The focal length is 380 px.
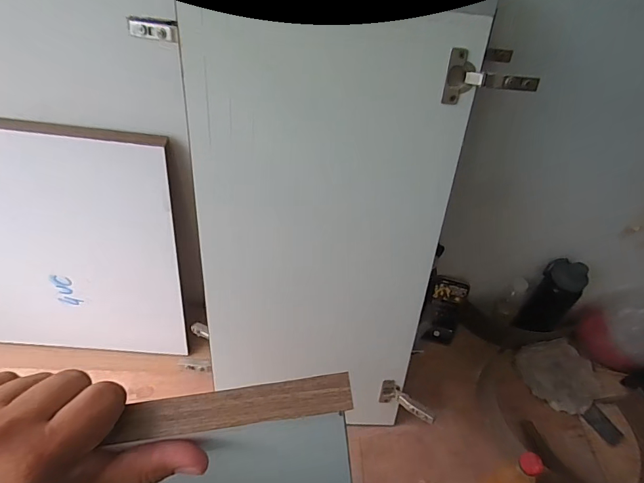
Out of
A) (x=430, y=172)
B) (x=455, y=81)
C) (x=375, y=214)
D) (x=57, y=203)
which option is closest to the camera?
(x=455, y=81)

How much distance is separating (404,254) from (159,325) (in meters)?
0.555

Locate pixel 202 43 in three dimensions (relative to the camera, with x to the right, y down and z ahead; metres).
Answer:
(-0.134, -0.225, 0.447)

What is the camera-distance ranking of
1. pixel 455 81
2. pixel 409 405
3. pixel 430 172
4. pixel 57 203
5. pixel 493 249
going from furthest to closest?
1. pixel 493 249
2. pixel 57 203
3. pixel 409 405
4. pixel 430 172
5. pixel 455 81

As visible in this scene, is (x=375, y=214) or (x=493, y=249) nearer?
(x=375, y=214)

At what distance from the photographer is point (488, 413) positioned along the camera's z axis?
28.83 inches

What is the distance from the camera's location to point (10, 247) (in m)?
0.751

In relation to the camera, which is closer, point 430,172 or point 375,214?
point 430,172

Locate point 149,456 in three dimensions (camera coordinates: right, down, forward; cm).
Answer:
(-9.4, 11.8, 21.7)

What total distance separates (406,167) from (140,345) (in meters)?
0.655

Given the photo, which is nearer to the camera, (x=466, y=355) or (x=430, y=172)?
(x=430, y=172)

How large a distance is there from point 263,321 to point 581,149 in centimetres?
83.6

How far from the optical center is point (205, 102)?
47.8cm

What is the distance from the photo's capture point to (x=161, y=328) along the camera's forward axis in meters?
0.841

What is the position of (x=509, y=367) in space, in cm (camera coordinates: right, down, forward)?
(43.2, 29.0, 85.5)

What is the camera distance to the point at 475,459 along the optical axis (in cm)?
70.2

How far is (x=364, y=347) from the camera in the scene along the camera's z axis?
0.684m

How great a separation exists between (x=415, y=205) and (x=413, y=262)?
0.093 meters

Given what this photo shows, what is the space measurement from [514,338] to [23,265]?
1.039 m

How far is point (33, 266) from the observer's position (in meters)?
0.764

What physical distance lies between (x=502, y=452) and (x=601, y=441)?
0.238 metres

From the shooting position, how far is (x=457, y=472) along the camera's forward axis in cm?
69.8

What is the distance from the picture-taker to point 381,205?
59.1 centimetres
